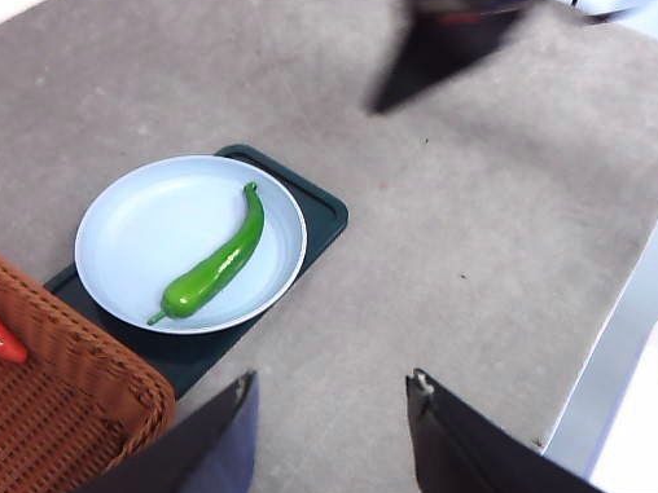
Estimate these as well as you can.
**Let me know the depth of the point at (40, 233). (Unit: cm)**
The point at (40, 233) sits about 55.3cm away.

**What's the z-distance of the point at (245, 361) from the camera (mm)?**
About 485mm.

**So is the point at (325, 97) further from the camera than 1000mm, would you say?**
No

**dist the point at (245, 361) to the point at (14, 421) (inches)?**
It's about 6.8in.

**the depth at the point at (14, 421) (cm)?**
The depth is 43.3cm.

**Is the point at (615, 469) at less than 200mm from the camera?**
No

